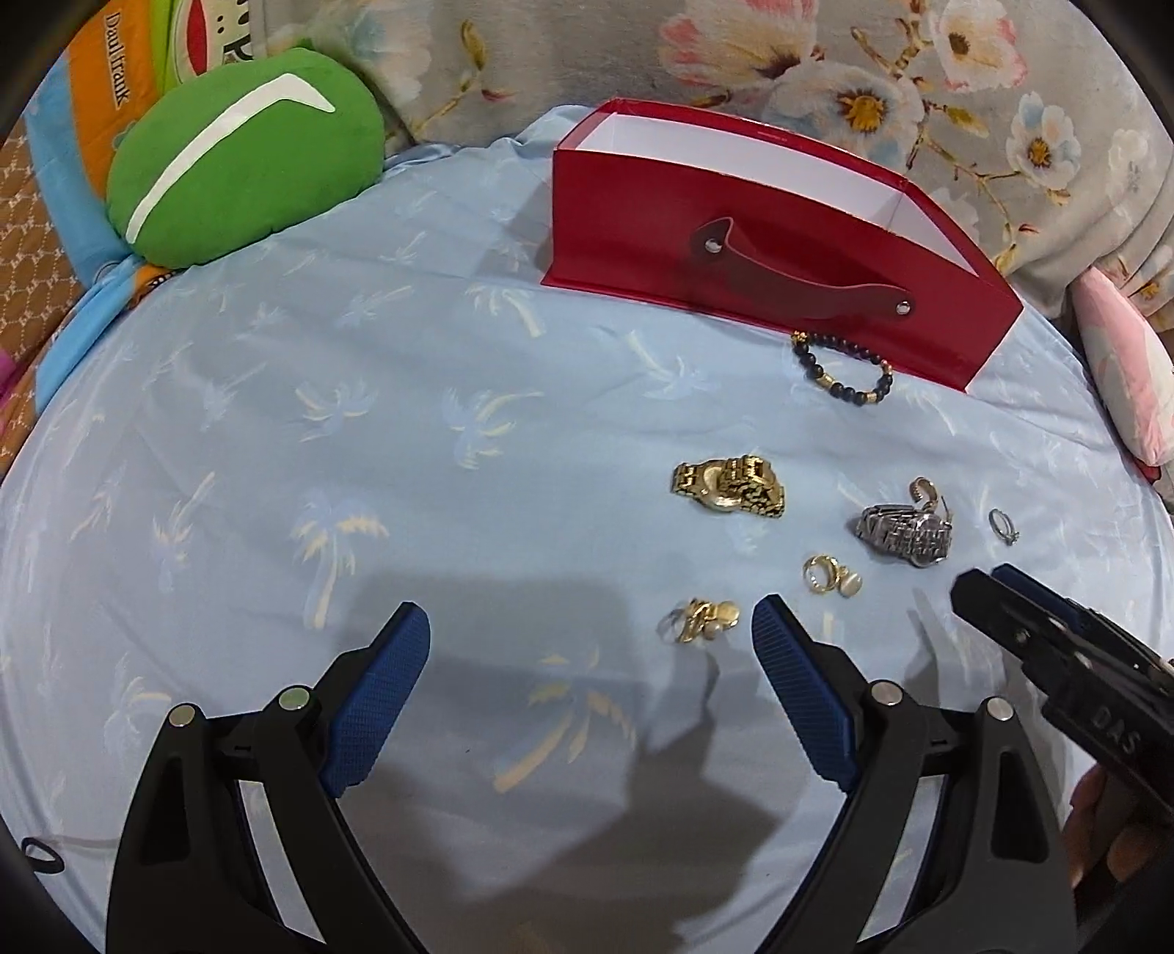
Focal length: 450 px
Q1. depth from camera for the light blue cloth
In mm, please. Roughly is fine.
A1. Looks like 186 mm.

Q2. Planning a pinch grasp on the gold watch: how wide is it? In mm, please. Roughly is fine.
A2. Best guess: 21 mm.

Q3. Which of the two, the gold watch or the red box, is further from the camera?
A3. The red box sits farther back.

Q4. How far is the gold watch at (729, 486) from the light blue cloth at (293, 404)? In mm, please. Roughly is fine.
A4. Around 203 mm.

